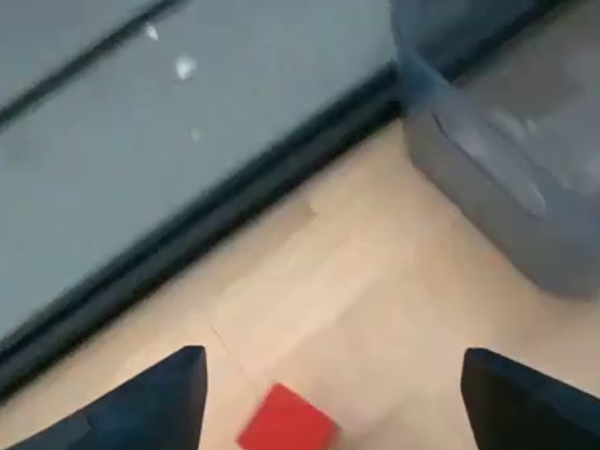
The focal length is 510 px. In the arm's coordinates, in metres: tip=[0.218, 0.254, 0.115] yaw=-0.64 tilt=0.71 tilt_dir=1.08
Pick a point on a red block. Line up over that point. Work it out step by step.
Red block: pixel (289, 433)
Spot straight below the gripper: (348, 427)
Gap right in the picture ~ -0.021 m
Gap up in the picture ~ -0.005 m
Picture right, in the arm's axes = (cos(yaw), sin(yaw)) = (cos(-0.64), sin(-0.64)) = (0.802, -0.597)
Picture up, in the arm's axes = (-sin(yaw), cos(yaw)) = (0.597, 0.802)
Move = gap right * picture right + gap up * picture up = -0.021 * (0.802, -0.597) + (-0.005) * (0.597, 0.802) = (-0.020, 0.009) m
Target = tip + move = (0.218, 0.254) + (-0.020, 0.009) = (0.198, 0.263) m
Distance to move = sqrt((-0.020)**2 + 0.009**2) = 0.022 m
Lined up to begin with (within 0.02 m)? 0.022 >= 0.02, so no
